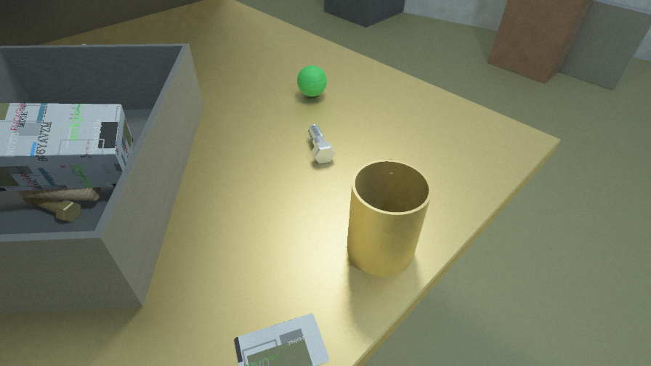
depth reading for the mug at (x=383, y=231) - 39.9 centimetres
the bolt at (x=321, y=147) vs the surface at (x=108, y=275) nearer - The surface at (x=108, y=275)
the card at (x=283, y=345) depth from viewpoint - 39.2 centimetres
